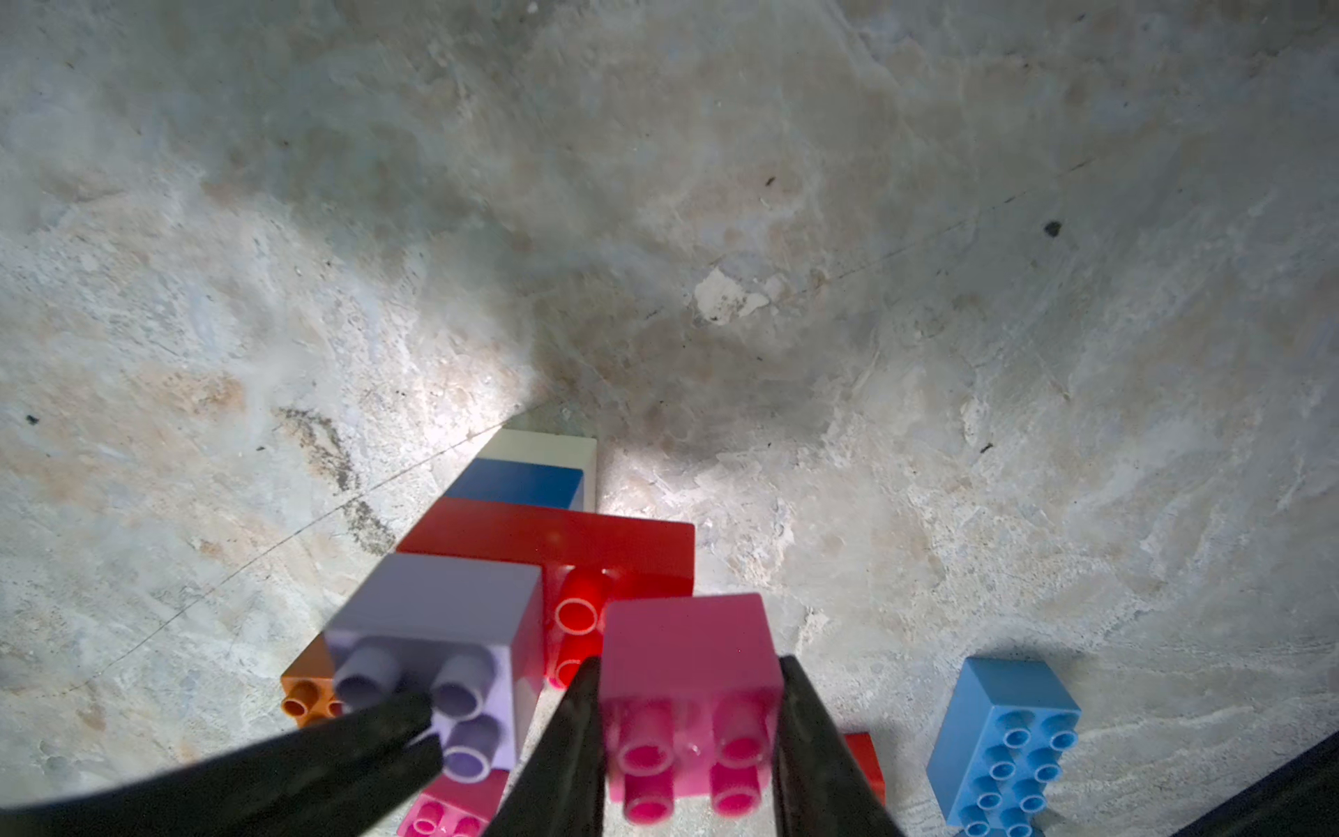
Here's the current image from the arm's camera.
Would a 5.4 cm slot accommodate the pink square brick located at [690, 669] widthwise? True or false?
True
